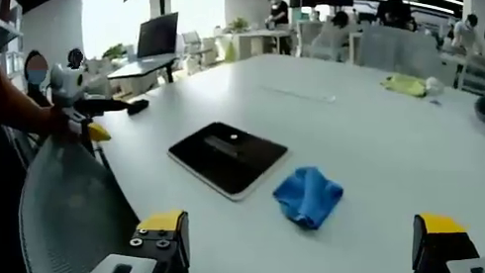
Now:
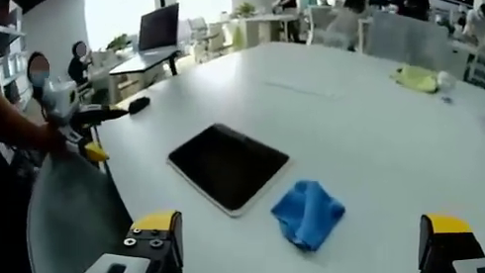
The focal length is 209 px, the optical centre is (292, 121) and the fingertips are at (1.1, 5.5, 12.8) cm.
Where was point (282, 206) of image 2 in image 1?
[283, 189]
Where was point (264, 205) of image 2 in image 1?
[265, 189]
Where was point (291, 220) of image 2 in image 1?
[292, 200]
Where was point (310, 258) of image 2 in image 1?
[311, 236]
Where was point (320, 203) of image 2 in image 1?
[320, 185]
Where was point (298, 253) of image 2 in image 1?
[299, 232]
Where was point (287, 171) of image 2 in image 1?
[286, 161]
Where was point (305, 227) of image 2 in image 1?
[306, 206]
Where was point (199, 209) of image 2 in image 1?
[201, 195]
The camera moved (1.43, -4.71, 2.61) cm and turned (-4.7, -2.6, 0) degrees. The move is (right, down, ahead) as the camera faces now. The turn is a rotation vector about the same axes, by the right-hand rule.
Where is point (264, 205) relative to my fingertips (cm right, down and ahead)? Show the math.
Match in image 1: (265, 189)
Lens distortion: small
With the camera's turn undone = (265, 189) rotated by (4.7, 2.6, 0) degrees = (275, 170)
Parallax in y = 170 - 205 = -35 px
Pixels from centre = 170 - 121 = 49 px
Depth = (focal length × move down - pixels from centre × move ahead) / parallax = (209 × (-4.71) - 49 × 2.61) / (-35) = (-984.39 - 127.89) / (-35) = -1112.28 / (-35) = 31.8 cm
Right of the camera ≈ -4.4 cm
Down from the camera ≈ 13.5 cm
From the fingertips = (right, down, depth) - fingertips = (-4.4, 13.5, 31.8) - (1.1, 5.5, 12.8) = (-5.5, 8.0, 19.0) cm
If I closed now, would that point be between the fingertips? no
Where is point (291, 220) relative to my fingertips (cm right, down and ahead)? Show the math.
Match in image 1: (292, 200)
Lens distortion: too large to triangulate
Depth ≈ 27.3 cm
Right of the camera ≈ -0.1 cm
Down from the camera ≈ 13.9 cm
From the fingertips = (right, down, depth) - fingertips = (-0.1, 13.9, 27.3) - (1.1, 5.5, 12.8) = (-1.2, 8.4, 14.5) cm
If I closed now, would that point be between the fingertips? no
